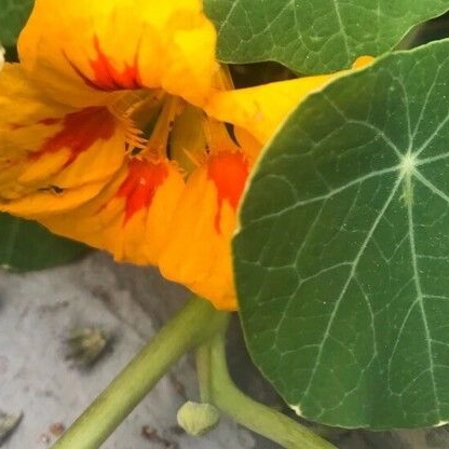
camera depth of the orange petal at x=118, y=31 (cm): 17.7
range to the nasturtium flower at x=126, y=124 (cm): 20.3
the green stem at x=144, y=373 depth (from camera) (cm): 20.4
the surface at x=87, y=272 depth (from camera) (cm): 23.5
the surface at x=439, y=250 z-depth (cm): 18.8
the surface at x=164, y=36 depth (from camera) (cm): 17.5
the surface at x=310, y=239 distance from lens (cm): 18.2
